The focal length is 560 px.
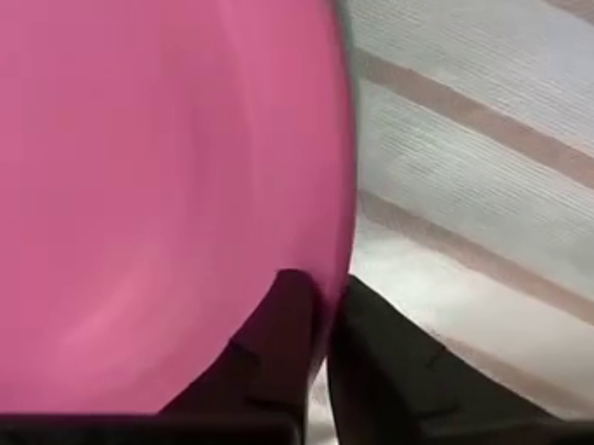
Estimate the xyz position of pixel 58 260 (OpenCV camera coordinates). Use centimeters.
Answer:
(-6.4, 1.0, 14.5)

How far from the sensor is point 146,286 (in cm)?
14.3

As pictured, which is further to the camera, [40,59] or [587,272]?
[587,272]

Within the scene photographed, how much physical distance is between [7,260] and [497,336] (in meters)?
0.139

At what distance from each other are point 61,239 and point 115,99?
0.135ft

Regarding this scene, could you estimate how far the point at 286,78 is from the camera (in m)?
0.114

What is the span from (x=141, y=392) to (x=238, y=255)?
0.048 m

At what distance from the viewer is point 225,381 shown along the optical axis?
64mm

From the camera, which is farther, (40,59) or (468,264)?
(468,264)

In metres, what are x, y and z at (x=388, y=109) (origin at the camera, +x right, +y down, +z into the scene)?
(0.023, -0.028, 0.142)

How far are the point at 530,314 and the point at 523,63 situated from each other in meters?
0.069

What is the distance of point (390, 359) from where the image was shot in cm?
7.0

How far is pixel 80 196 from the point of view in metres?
0.138

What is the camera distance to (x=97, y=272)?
0.476 feet

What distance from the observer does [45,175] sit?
0.137m

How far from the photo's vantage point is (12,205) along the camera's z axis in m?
0.140

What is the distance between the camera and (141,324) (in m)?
0.145

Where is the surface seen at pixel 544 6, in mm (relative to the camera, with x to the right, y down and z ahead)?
(56, -49, 130)

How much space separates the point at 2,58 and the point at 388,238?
0.109m

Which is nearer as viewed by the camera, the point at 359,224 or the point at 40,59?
the point at 40,59

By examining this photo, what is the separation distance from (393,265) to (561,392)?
0.206 ft
